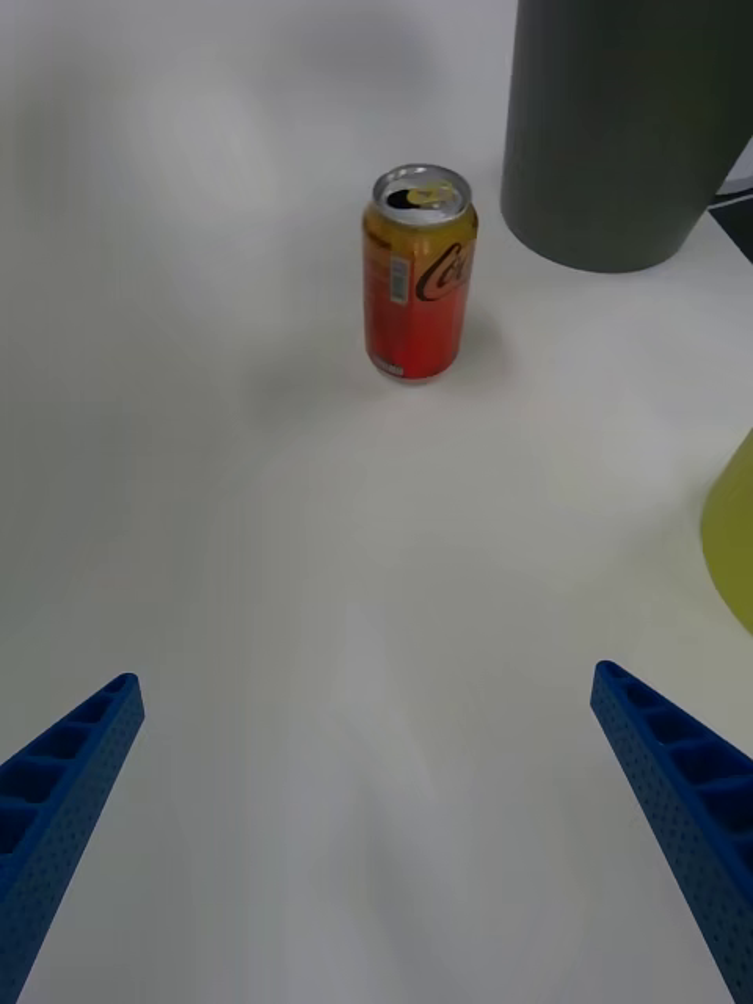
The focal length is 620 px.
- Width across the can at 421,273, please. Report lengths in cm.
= 6.3
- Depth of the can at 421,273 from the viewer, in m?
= 0.340
